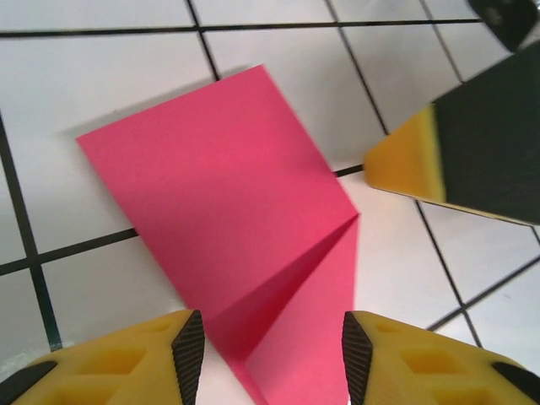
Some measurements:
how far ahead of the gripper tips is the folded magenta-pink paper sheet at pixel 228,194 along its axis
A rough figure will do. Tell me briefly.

I'd say 3 inches.

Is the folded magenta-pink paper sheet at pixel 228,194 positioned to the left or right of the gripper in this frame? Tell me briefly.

Left, no doubt.

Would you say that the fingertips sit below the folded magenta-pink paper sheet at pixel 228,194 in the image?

Yes.

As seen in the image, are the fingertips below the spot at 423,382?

No.

